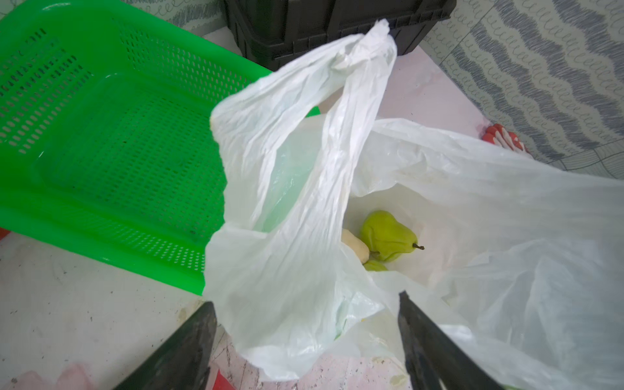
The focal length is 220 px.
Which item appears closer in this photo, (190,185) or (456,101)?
(190,185)

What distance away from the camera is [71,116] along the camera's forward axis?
310mm

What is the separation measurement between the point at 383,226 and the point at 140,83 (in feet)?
1.44

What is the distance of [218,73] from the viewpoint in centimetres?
30.6

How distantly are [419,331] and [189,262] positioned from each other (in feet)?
0.80

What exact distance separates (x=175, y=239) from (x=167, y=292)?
6.4cm

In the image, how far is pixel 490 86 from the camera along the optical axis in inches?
21.36

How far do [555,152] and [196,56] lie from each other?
0.78 metres

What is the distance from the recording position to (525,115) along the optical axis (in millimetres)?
524

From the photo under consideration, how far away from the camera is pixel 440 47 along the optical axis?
57.3 centimetres

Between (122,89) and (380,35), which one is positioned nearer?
(380,35)

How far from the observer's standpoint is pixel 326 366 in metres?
0.30

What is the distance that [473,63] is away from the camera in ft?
1.78

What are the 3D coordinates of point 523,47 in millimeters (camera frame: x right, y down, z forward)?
(457, -281, 462)

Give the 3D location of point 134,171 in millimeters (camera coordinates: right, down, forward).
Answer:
(-247, -24, 312)

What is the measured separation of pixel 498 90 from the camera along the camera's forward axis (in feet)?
1.75

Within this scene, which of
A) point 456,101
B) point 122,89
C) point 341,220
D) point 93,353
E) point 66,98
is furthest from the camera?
point 456,101

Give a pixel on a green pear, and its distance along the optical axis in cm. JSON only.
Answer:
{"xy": [384, 236], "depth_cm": 33.8}
